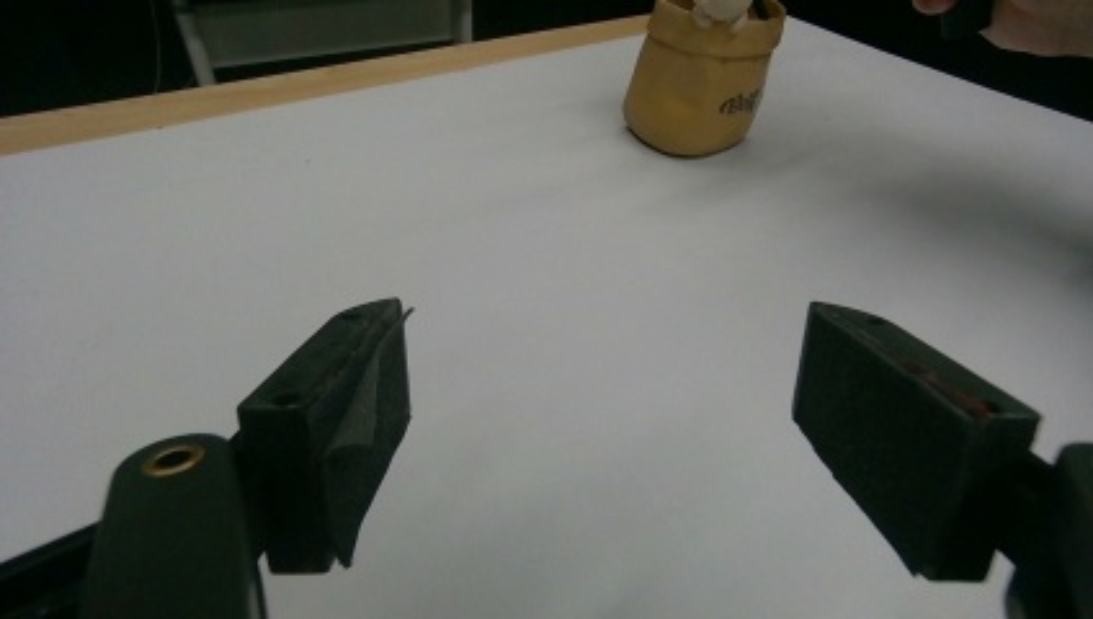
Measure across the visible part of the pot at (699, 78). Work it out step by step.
Physical size ≈ 7.4 cm
Edge pixels: (641, 52), (762, 90)
Size in pixels = sqrt((762 - 641)^2 + (90 - 52)^2) = 127 px
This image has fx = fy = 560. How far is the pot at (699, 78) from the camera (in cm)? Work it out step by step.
Depth = focal length * physical size / size in pixels = 560 * 7.4 / 127 = 32.6 cm
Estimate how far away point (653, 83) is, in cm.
32.6
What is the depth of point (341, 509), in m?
0.071
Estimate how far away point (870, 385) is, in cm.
8.2
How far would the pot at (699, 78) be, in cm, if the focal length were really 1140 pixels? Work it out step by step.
Depth = focal length * physical size / size in pixels = 1140 * 7.4 / 127 = 66.4 cm
